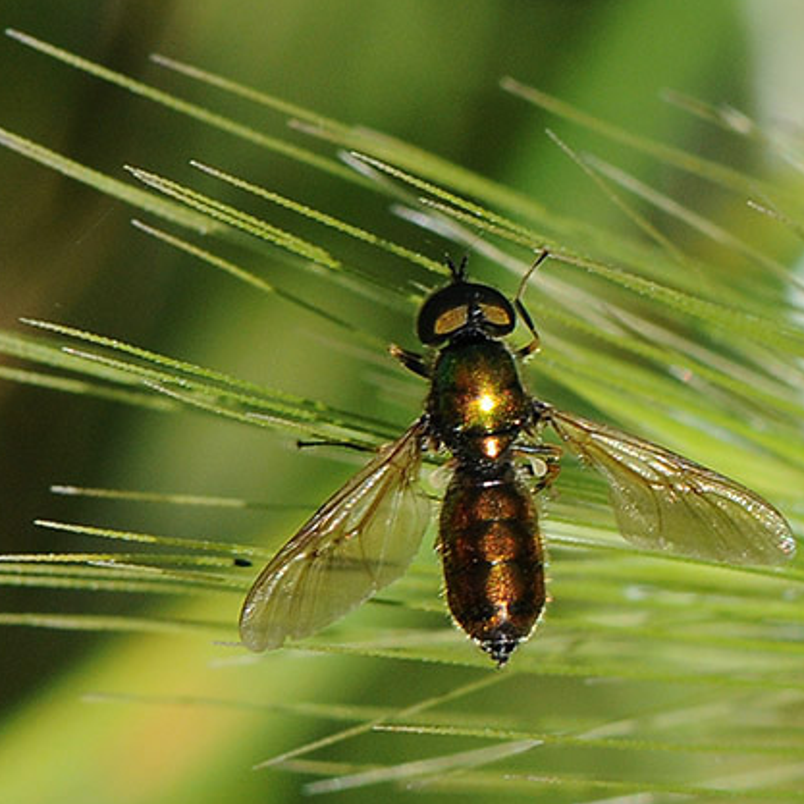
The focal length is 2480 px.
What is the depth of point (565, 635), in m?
0.049
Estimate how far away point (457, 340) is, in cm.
5.5
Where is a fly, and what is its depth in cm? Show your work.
Position in the image: (490, 494)
Endpoints: (259, 575), (760, 498)
Span in pixels = √((760 - 259)² + (575 - 498)²) = 507 px
Actual span ≈ 1.1 cm
Depth = focal length × actual span / span in pixels = 2480 × 1.1 / 507 = 5.4 cm
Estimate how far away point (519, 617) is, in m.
0.048
